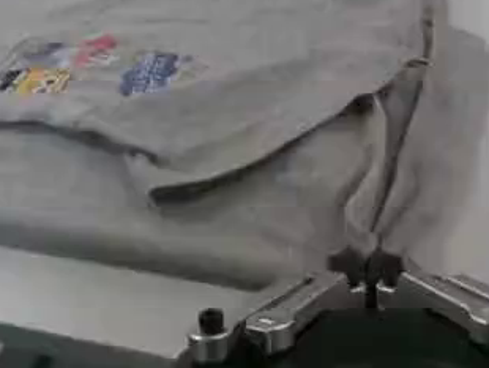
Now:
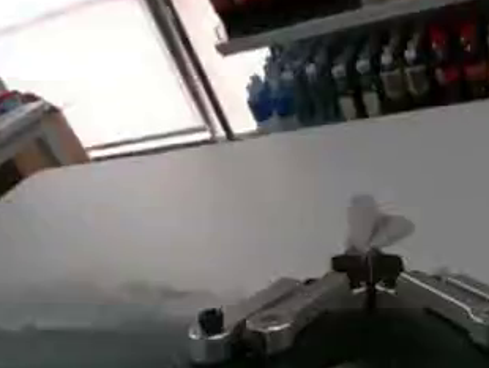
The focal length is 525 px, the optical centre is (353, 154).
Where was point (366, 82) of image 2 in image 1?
out of view
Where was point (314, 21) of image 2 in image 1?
out of view
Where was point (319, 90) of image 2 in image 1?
out of view
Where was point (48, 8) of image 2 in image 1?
out of view
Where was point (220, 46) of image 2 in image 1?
out of view
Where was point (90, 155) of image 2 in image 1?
out of view
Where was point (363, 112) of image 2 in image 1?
out of view
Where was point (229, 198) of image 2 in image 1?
out of view
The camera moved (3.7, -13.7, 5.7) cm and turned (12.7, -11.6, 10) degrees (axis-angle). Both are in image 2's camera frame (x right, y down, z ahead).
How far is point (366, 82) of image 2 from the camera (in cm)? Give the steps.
Match in image 1: out of view, so can't triangulate
Depth ≈ 144.6 cm
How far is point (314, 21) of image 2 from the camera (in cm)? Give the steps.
Match in image 1: out of view, so can't triangulate
Depth ≈ 137.4 cm
